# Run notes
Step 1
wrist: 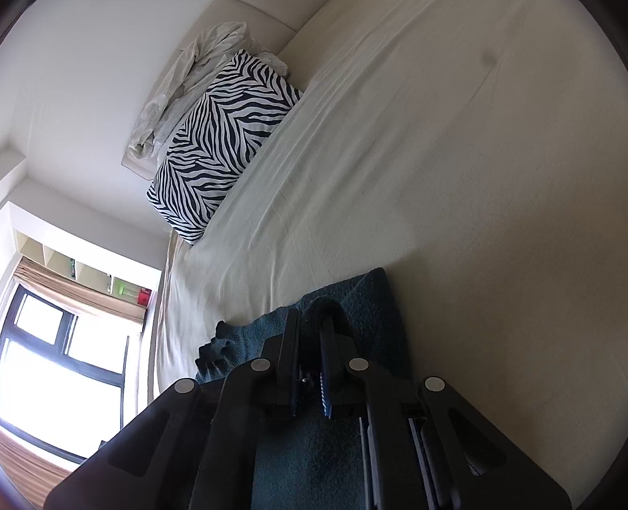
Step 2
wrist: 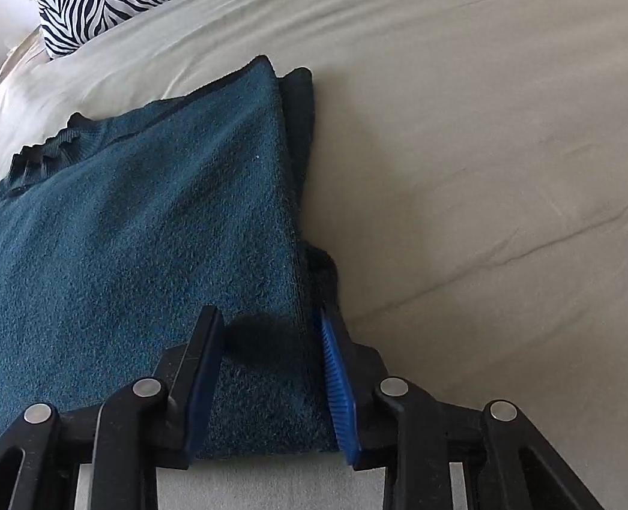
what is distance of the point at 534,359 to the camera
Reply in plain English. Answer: Its depth is about 126 millimetres.
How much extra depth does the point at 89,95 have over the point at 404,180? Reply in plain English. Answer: Something like 192 millimetres.
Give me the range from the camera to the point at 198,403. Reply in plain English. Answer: Looks like 80 millimetres.
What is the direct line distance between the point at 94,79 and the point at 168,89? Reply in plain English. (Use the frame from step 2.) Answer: My estimate is 196 millimetres.
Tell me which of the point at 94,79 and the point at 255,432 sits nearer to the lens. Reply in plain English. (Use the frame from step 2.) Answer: I'd say the point at 255,432.
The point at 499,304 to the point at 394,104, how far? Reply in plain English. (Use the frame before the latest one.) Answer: Roughly 219 millimetres in a straight line.
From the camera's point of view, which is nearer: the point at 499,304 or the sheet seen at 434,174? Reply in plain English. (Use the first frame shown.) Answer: That would be the point at 499,304.
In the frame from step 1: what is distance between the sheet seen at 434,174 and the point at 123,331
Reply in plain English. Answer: Roughly 2992 millimetres in a straight line.
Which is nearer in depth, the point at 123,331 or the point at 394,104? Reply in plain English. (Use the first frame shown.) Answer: Should be the point at 394,104.
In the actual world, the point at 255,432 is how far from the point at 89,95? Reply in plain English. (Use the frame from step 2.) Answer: About 455 millimetres.
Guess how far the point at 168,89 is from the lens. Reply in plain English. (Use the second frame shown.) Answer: It's 324 millimetres away.
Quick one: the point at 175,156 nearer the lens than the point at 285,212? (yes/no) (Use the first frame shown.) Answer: no
